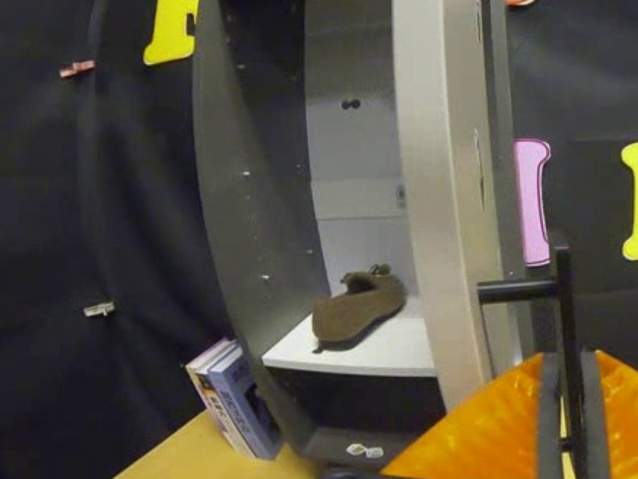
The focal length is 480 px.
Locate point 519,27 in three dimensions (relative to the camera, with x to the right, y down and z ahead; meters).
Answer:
(0.344, -0.455, 0.749)

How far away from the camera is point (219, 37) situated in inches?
21.09

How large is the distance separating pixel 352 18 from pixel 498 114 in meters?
0.450

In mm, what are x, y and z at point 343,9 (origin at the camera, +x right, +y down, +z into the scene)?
(9, -416, 707)

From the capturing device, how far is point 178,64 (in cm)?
101.3

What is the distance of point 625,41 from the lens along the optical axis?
678 millimetres

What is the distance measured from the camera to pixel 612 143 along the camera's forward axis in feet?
2.445

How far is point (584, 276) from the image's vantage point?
838 millimetres

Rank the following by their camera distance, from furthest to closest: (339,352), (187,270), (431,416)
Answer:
(187,270) > (431,416) > (339,352)

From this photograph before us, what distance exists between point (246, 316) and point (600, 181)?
0.684 metres

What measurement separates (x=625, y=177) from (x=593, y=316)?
1.124 ft

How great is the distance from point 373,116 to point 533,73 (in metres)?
0.330

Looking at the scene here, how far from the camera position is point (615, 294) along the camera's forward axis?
2.709 ft

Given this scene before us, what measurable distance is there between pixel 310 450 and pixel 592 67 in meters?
0.910

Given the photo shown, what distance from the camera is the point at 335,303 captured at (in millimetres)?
603

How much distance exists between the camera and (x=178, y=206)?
1078mm

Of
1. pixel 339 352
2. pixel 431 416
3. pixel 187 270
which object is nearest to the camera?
pixel 339 352

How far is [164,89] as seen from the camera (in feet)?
3.407

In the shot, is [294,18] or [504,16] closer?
[504,16]

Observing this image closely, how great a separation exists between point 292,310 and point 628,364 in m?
0.726

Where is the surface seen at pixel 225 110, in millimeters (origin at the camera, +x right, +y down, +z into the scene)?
(-126, -167, 571)

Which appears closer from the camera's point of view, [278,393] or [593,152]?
[278,393]

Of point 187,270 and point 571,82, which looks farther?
point 187,270
